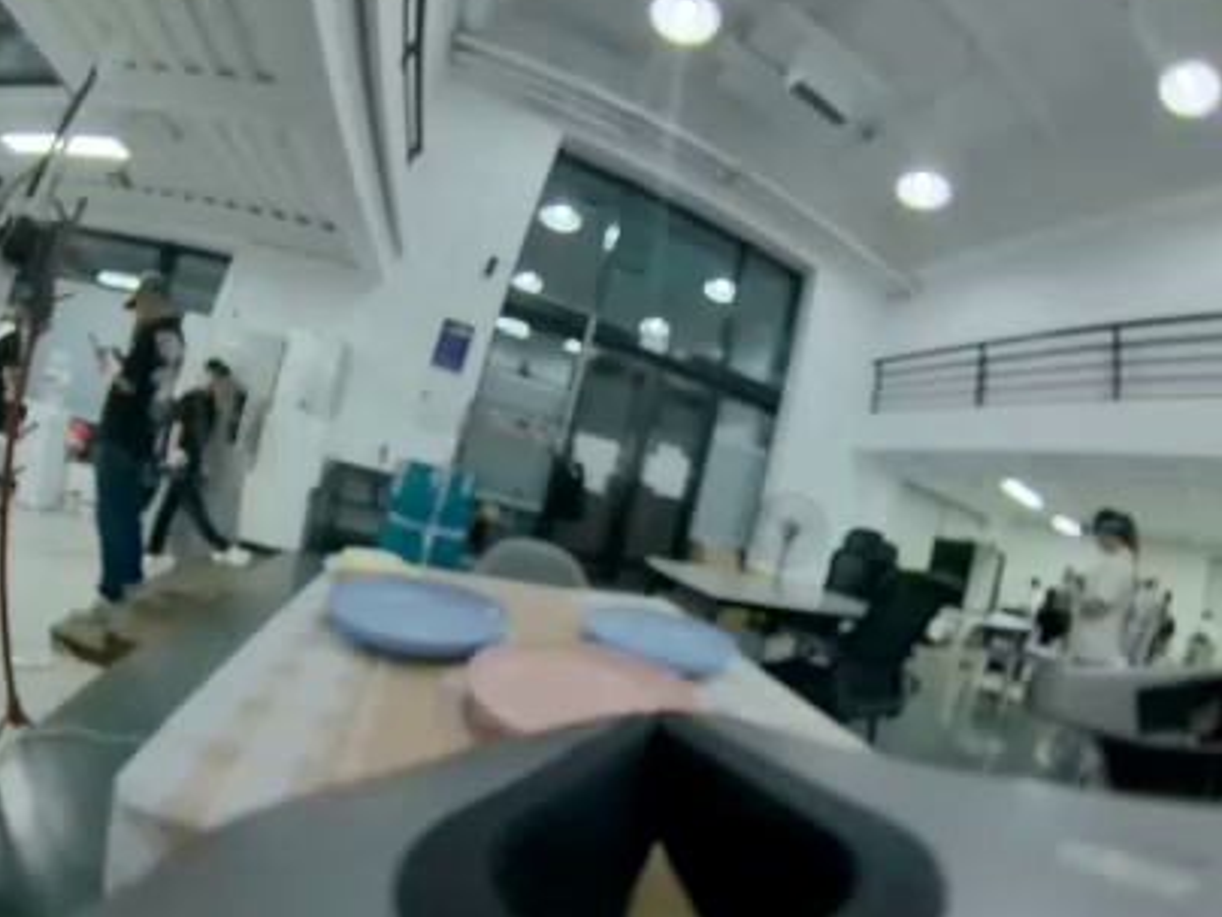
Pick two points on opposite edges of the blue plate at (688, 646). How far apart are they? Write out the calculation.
Real size ≈ 23.7 cm
Edge pixels: (593, 610), (728, 663)
Size in the image = √((728 − 593)² + (663 − 610)²) = 145 px
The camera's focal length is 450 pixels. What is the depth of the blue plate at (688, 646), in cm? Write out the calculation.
Depth = focal length × real size / size in the image = 450 × 23.7 / 145 = 73.6 cm
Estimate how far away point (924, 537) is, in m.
6.44
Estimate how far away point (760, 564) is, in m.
5.03
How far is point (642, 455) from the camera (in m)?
4.75
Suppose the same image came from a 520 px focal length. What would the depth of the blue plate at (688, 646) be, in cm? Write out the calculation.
Depth = focal length × real size / size in the image = 520 × 23.7 / 145 = 85.0 cm
